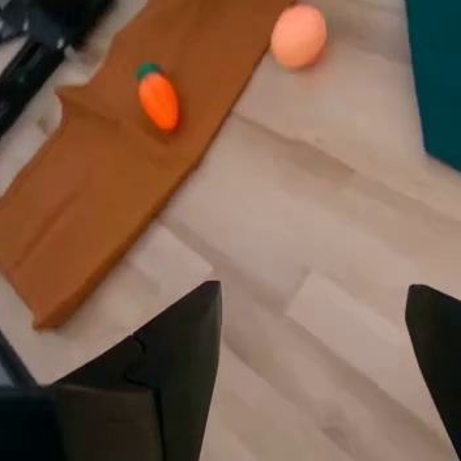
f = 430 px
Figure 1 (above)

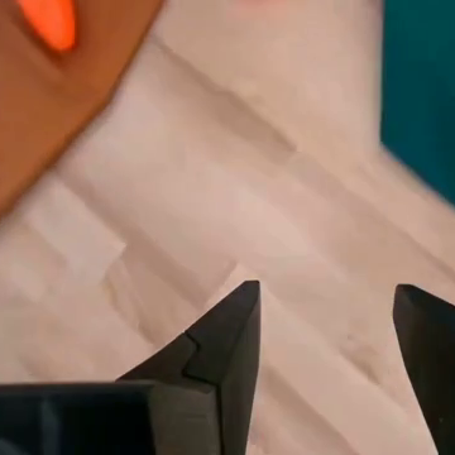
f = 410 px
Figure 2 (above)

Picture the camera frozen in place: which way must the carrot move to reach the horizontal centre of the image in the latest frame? Right
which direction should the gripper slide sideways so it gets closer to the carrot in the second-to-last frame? Left
